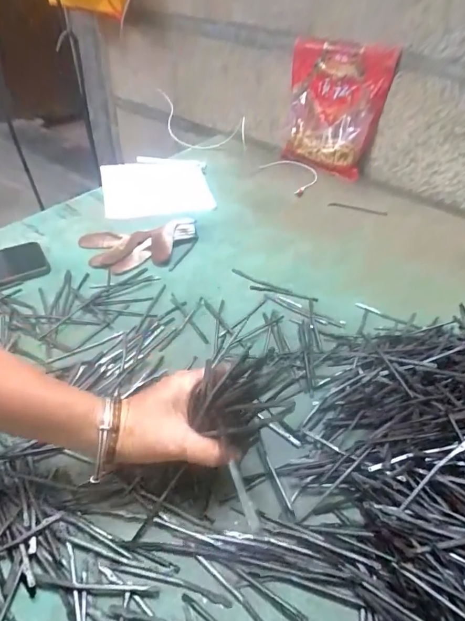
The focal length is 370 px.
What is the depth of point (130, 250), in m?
0.557
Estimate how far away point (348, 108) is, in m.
0.750
